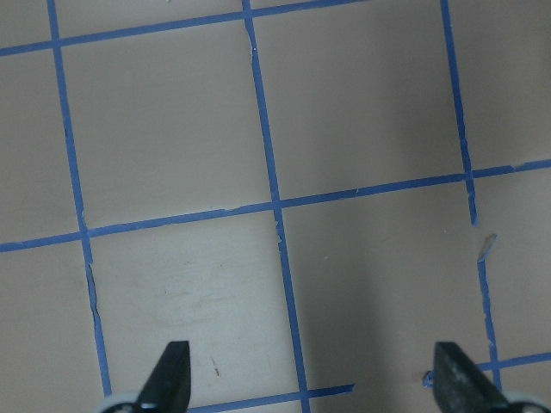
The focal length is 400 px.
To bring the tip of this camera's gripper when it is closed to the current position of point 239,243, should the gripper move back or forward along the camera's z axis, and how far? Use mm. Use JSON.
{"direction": "forward", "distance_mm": 337}

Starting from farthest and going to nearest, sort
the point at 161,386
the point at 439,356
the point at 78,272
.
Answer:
the point at 78,272
the point at 439,356
the point at 161,386

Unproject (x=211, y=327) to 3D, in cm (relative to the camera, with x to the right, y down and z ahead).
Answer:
(-8.5, 15.2, 49.8)

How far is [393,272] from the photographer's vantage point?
499mm

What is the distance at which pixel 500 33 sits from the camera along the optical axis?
0.499m

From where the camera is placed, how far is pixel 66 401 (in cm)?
49.7

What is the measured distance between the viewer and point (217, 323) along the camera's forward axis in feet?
1.634

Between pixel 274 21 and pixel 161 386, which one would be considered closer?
pixel 161 386

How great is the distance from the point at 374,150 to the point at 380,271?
0.499 ft

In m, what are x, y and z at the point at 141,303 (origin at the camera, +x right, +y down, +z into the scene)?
(-0.172, 0.122, 0.497)

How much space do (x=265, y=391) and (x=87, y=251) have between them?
283 millimetres

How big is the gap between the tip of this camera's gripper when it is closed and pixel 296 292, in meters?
0.341

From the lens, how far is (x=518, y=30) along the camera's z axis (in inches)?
19.64

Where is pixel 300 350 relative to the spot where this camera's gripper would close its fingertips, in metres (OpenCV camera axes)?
(0.014, 0.123, 0.338)

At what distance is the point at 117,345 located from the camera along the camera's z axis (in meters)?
0.498

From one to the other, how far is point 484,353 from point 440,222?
17.4cm

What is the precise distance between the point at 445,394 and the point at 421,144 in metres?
0.409

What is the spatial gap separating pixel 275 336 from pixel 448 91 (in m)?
0.376

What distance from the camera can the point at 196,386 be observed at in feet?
1.634

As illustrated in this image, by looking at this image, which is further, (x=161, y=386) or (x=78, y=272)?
(x=78, y=272)

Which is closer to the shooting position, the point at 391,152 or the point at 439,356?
the point at 439,356

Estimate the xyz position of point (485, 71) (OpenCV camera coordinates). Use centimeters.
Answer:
(25.9, -16.8, 49.9)

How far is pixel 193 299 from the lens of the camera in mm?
498

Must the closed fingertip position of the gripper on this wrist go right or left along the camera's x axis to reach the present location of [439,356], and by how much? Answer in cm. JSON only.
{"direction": "right", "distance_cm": 4.5}

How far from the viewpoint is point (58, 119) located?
496 mm

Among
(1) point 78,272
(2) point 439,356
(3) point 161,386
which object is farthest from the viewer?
(1) point 78,272

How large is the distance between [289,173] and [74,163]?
26.9 cm
